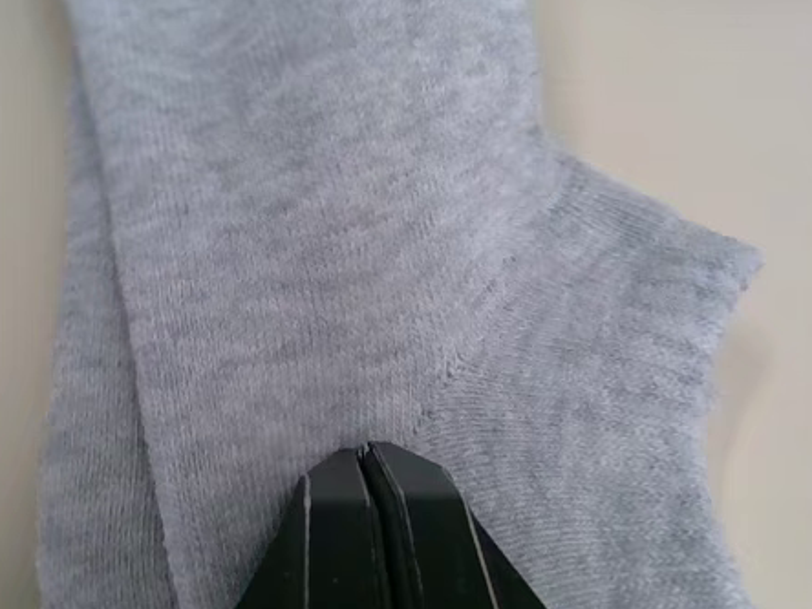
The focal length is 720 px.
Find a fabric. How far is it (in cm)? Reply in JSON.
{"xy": [337, 245], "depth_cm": 10.3}
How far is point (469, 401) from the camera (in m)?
0.10
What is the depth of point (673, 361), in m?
0.10
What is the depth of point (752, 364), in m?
0.10
